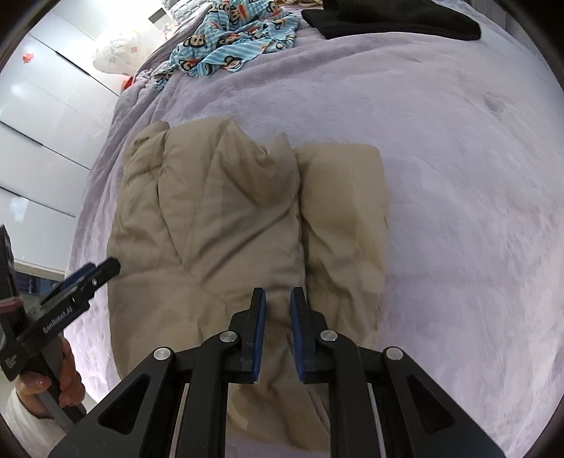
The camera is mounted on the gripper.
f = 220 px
[request] How far away does the point at (323, 356) sit from the point where this was shot? Give it in inches.
[reply] 2.7 in
[request] Next: the point at (171, 333) or the point at (437, 307), which is closer to the camera?
[reply] the point at (171, 333)
[request] Depth of the point at (318, 129) from the viewer? Give it in inches.
[reply] 10.1 in
[request] Tell me the distance from the viewpoint to the point at (250, 131). Give it in inches.
[reply] 11.8 in
[request] Can you tell me which is farther away, the point at (168, 180) or the point at (213, 318)?
[reply] the point at (168, 180)
[request] Work out how far the point at (318, 129) is from the point at (250, 131). Give it in inches.
[reply] 4.2 in
[request] In the actual world, the point at (437, 307) is how far from the point at (213, 318)? Give it in inches.
[reply] 7.9 in
